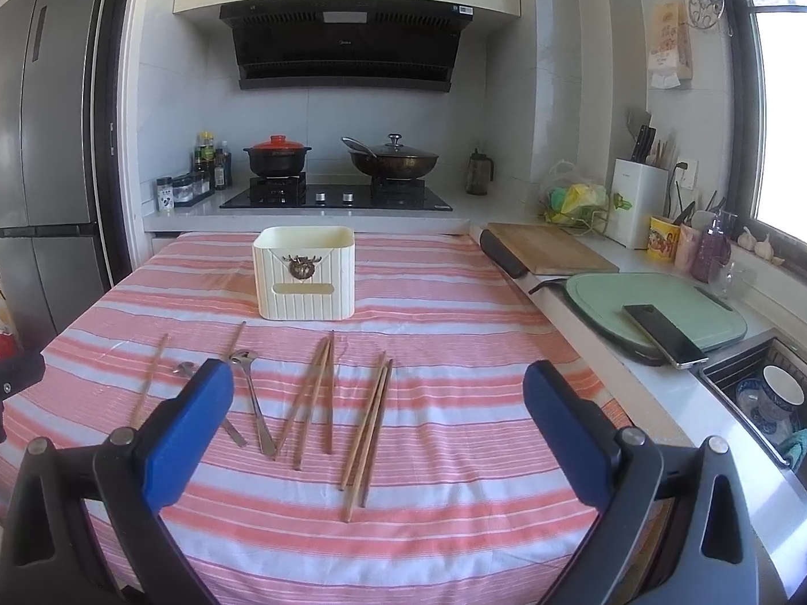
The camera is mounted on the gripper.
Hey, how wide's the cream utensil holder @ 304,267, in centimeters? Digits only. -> 15.6
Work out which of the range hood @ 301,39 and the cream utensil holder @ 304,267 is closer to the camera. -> cream utensil holder
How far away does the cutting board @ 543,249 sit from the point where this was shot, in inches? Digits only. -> 27.9
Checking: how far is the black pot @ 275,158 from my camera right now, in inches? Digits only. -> 45.6
